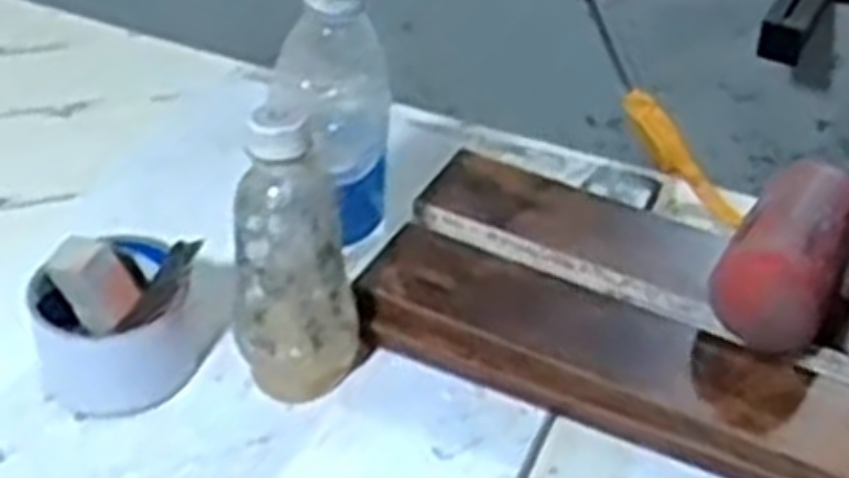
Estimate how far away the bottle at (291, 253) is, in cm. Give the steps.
Opposite edges: (259, 105), (314, 401)
Actual size ≈ 15.6 cm
Apparent size = √((314 − 259)² + (401 − 105)²) = 301 px
Focal length ≈ 1340 px
Distance from the camera = focal length × actual size / apparent size = 1340 × 15.6 / 301 = 69.4 cm
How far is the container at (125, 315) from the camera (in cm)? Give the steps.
Opposite edges: (114, 236), (114, 417)
Actual size ≈ 9.6 cm
Apparent size = 417 − 236 = 181 px
Distance from the camera = focal length × actual size / apparent size = 1340 × 9.6 / 181 = 71.1 cm
